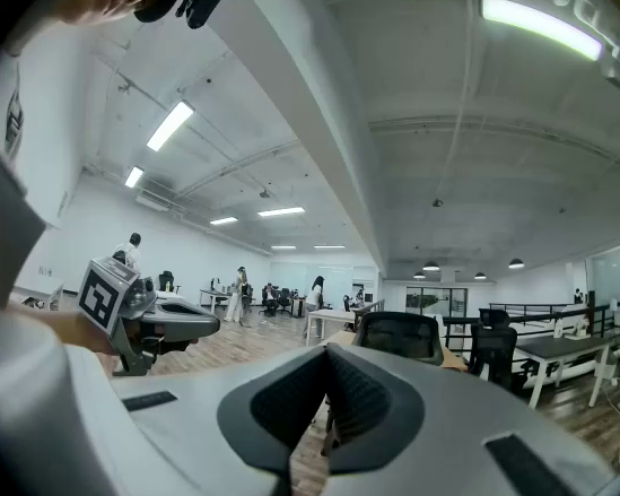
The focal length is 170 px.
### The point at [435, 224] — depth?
~424.4 centimeters

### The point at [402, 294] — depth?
~612.0 centimeters

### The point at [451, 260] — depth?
~557.9 centimeters

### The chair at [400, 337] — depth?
~52.6 centimeters

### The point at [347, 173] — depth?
~132.0 centimeters

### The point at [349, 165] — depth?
~132.3 centimeters

